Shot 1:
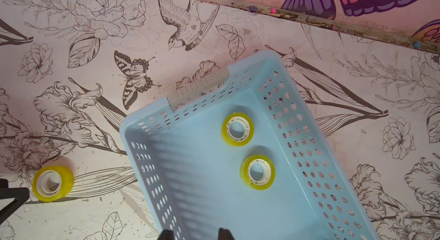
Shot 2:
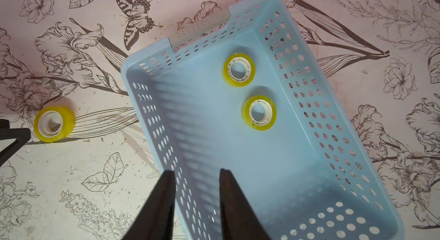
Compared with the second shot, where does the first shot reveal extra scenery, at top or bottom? top
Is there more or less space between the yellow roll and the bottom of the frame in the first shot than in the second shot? less
